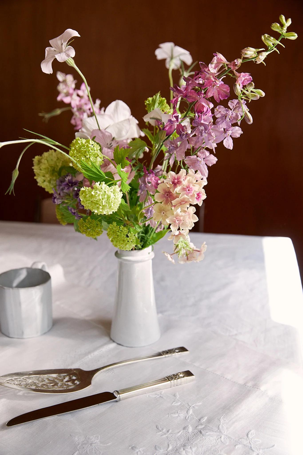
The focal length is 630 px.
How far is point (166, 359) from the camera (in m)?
0.89
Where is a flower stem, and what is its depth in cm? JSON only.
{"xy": [84, 80], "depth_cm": 81.9}
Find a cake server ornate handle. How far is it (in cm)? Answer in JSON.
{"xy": [145, 358], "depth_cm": 87.4}
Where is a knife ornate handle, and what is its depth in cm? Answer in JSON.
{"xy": [156, 385], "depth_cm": 81.3}
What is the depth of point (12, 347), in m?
0.91
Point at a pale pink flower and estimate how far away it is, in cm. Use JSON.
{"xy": [58, 50], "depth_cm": 78.3}
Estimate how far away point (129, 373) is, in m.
0.85
